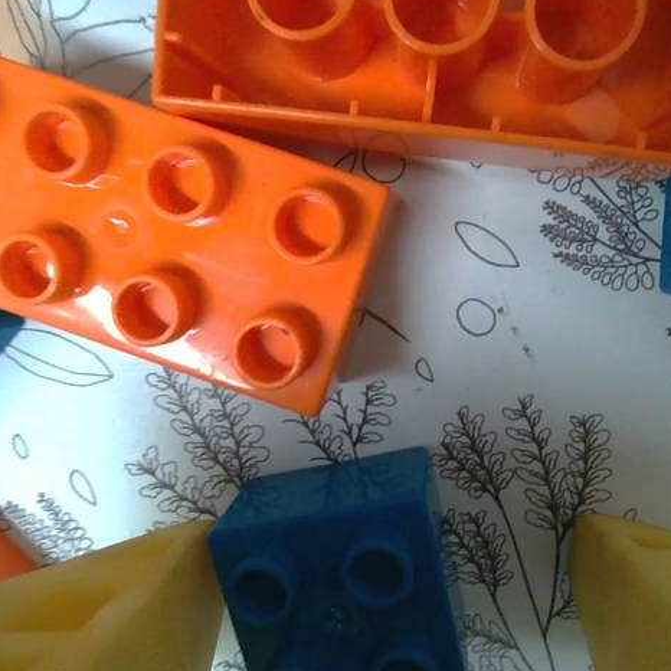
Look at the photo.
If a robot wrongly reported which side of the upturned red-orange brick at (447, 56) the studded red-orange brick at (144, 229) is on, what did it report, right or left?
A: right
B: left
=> A
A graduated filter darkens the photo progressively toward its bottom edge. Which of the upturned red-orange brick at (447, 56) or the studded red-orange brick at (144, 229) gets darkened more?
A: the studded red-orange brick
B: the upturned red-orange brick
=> A
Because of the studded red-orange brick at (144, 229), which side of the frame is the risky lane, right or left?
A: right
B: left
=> B
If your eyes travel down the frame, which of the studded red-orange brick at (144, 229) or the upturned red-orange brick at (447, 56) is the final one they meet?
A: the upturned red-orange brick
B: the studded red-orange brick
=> B
